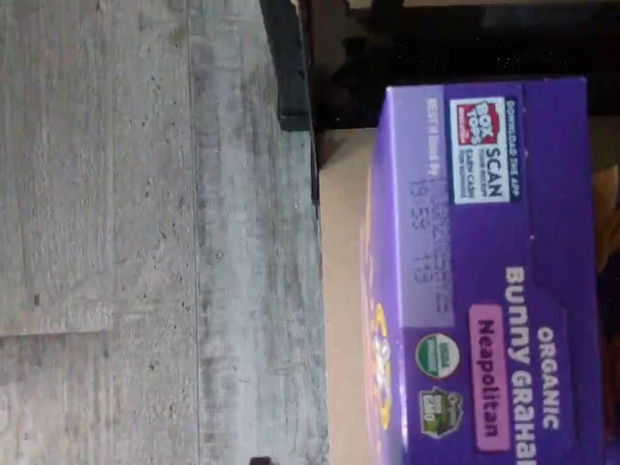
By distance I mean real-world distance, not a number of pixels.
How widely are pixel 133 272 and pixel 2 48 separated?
0.193m

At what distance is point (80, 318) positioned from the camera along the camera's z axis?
0.403m

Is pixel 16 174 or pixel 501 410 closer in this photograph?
pixel 501 410

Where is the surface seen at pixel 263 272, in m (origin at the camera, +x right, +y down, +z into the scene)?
(-0.038, 0.021, 0.407)

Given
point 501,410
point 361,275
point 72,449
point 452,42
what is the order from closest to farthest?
point 501,410, point 452,42, point 361,275, point 72,449

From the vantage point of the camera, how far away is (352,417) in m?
0.328

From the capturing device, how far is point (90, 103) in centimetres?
42.2

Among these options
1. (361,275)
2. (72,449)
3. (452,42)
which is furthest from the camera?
(72,449)

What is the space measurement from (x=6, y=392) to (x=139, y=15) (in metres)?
0.281

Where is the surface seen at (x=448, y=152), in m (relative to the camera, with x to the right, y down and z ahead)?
(0.030, -0.021, 0.135)

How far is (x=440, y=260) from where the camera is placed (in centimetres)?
13.3

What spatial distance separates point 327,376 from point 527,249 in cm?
21.7

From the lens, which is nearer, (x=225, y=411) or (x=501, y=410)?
(x=501, y=410)

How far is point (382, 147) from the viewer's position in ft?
0.512

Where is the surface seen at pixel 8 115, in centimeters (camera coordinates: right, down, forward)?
(-22.3, -9.1, 42.2)

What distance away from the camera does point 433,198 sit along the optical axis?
13.4 centimetres

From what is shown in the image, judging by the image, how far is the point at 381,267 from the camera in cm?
16.3

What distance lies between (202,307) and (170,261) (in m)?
0.040

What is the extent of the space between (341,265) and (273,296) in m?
0.086

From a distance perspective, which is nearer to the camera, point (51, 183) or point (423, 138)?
point (423, 138)

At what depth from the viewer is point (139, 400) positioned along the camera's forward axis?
396 mm

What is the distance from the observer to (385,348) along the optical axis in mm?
150

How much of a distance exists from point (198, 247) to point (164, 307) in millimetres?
47
